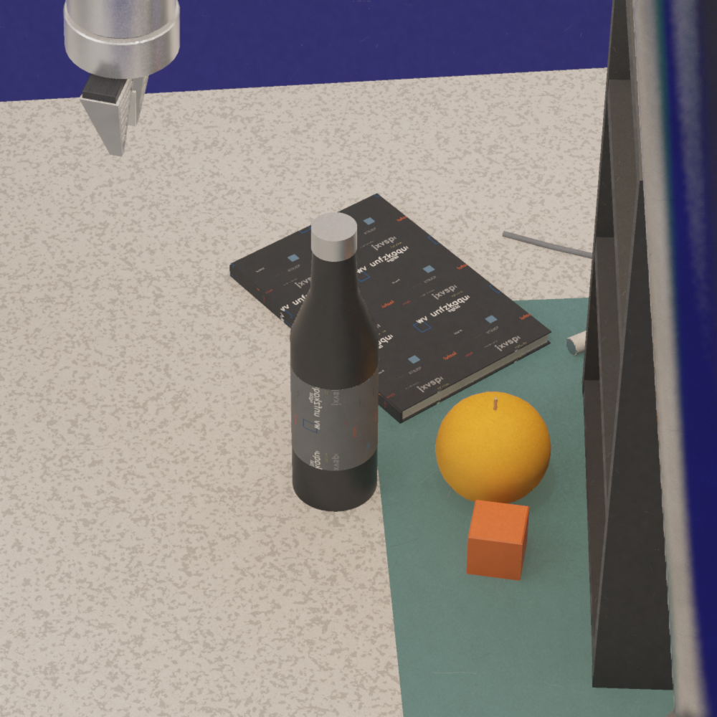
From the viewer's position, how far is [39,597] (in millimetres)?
1806

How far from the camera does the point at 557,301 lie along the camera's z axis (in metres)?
2.037

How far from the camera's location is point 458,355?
1.972 meters

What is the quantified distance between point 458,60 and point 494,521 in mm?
1938

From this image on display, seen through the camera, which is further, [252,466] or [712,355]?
[252,466]

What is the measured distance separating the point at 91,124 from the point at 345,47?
5.010 feet

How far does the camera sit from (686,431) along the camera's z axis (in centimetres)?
140.7

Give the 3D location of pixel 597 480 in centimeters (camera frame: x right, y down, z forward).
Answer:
(16.7, 8.5, 186.8)

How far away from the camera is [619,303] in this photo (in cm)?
161.0

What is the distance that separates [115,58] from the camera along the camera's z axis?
1587mm

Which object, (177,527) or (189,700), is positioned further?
(177,527)

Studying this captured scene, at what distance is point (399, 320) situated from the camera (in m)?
2.001

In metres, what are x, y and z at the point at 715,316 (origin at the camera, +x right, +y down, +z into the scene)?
(0.182, -0.021, 1.364)

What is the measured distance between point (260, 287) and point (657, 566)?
18.92 inches

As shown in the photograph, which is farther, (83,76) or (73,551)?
(83,76)

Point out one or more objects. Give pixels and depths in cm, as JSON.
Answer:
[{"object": "book", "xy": [409, 305], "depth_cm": 201.4}]

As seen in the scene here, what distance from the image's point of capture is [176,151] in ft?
7.138

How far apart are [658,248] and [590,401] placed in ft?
1.927
